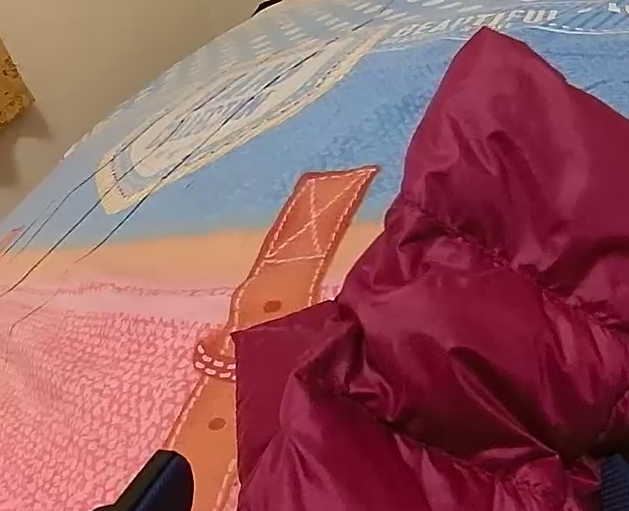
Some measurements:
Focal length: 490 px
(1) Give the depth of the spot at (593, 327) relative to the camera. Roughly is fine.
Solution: roughly 8 centimeters
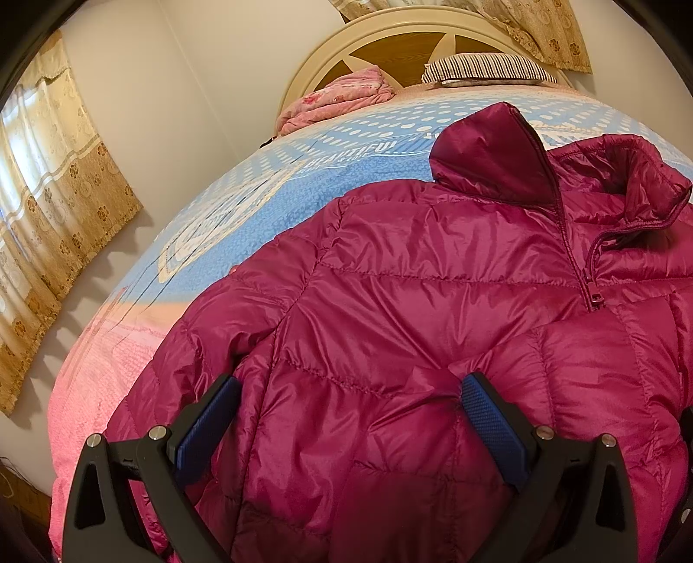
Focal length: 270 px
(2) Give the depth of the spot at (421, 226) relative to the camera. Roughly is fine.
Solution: roughly 15 centimeters
